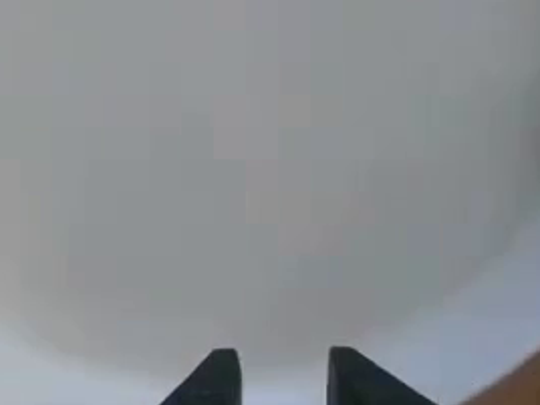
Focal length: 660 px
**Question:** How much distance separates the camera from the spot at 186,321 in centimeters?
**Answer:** About 27.9 cm

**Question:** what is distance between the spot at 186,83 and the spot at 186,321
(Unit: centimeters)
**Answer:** About 10.0 cm

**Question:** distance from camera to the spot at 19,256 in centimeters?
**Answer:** About 27.8 cm

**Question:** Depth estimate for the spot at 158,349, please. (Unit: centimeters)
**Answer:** About 27.7 cm

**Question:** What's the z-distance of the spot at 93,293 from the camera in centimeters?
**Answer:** About 27.9 cm

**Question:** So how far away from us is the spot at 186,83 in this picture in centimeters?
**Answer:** About 27.4 cm

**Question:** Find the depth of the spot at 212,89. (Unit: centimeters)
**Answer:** About 27.5 cm

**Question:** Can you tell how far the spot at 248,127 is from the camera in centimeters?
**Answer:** About 27.7 cm

